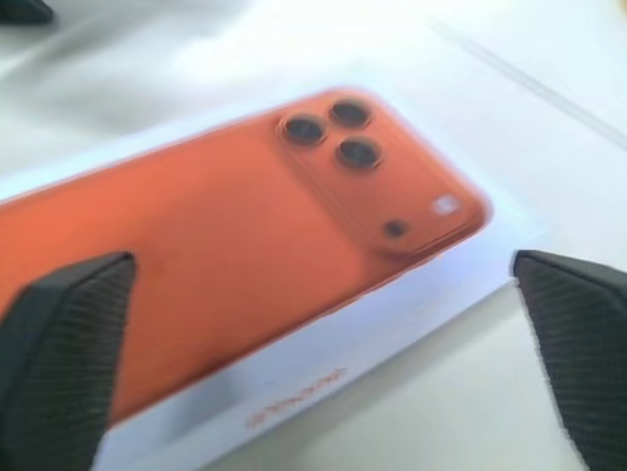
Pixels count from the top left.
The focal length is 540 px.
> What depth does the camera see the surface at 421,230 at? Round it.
The estimated depth of the surface at 421,230 from the camera is 18 centimetres.
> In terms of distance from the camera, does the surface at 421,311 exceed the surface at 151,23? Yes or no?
no
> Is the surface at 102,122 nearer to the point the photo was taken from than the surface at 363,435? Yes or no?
no
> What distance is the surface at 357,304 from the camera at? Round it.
Along the camera's viewing axis, the surface at 357,304 is 16 centimetres out.
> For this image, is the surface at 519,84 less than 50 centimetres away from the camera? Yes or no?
yes
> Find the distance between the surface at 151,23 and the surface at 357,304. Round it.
The real-world distance between the surface at 151,23 and the surface at 357,304 is approximately 19 centimetres.
